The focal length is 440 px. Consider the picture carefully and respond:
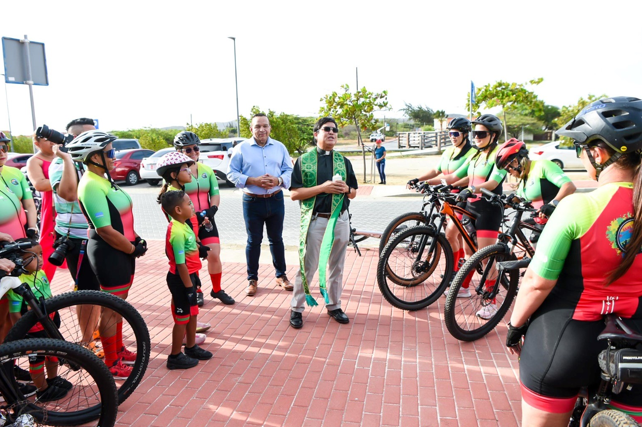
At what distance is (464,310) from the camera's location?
4.49 meters

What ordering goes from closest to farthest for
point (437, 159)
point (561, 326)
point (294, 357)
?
point (561, 326) → point (294, 357) → point (437, 159)

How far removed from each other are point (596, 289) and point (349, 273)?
4.51 meters

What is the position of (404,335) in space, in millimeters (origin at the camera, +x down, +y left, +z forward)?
(1169, -795, 4268)

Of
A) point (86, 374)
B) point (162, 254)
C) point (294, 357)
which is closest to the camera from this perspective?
point (86, 374)

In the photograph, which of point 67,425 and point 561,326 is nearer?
point 561,326

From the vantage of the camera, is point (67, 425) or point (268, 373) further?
point (268, 373)

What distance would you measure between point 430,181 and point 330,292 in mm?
2033

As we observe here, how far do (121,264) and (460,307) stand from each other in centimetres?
305

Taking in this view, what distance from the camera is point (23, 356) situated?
7.45 ft

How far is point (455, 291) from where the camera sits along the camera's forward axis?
151 inches

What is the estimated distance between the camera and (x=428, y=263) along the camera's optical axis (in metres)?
5.01

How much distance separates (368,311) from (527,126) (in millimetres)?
49553

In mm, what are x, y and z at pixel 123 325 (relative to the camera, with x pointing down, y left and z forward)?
(853, 1507, 3400)

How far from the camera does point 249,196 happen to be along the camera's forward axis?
5524 mm

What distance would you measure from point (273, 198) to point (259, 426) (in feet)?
10.1

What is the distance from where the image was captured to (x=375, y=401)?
321 cm

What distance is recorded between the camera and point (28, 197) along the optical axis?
4.14 meters

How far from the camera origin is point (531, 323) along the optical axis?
2033 millimetres

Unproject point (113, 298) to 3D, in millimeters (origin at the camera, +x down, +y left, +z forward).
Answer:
(564, 1372, 2937)

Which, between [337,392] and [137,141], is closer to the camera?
[337,392]

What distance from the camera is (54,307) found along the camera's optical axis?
273 cm

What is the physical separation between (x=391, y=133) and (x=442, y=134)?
2258 cm
